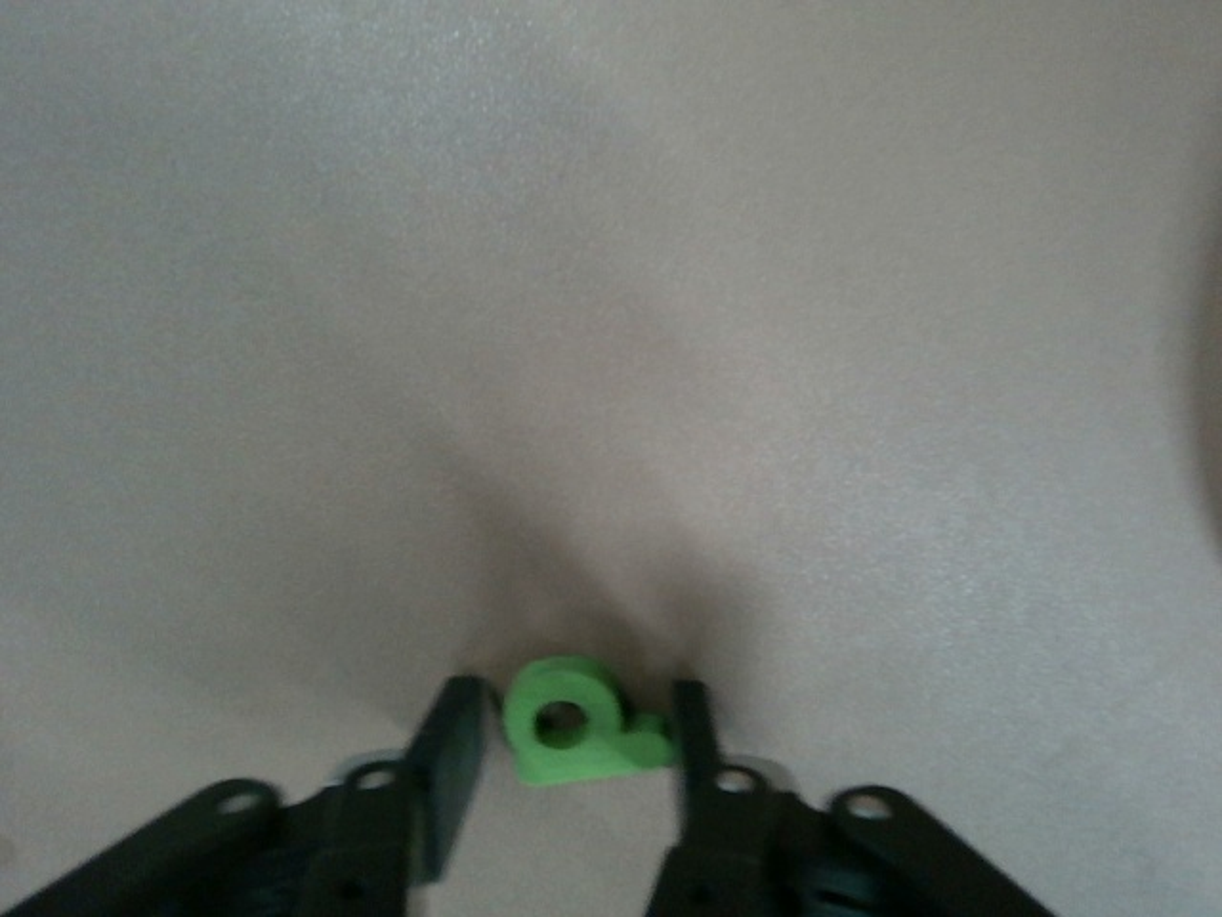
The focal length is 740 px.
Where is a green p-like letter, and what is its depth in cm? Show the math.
Position in the image: (569, 734)
Endpoints: (579, 656), (594, 777)
Span in pixels = sqrt((594 - 579)**2 + (777 - 656)**2) = 122 px
Actual span ~ 2.4 cm
Depth = focal length * actual span / span in pixels = 740 * 2.4 / 122 = 14.6 cm
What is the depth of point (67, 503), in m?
0.15
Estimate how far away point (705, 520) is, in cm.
14.7
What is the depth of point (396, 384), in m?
0.14
